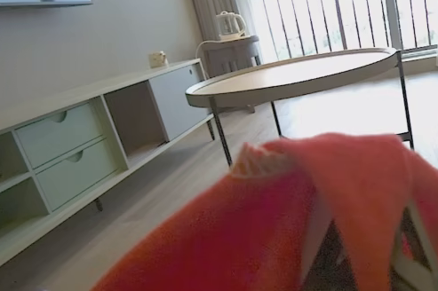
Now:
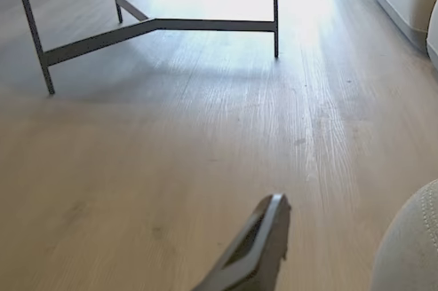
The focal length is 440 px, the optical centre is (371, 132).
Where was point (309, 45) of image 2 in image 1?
out of view
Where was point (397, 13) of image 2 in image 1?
out of view
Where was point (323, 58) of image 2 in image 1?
out of view
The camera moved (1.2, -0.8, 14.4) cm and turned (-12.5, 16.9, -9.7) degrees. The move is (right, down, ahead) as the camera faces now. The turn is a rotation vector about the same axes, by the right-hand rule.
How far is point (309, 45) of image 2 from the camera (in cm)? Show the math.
In image 1: out of view, so can't triangulate
Depth by eye ≈ 170.2 cm
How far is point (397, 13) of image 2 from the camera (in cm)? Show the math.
In image 1: out of view, so can't triangulate
Depth by eye ≈ 183.4 cm
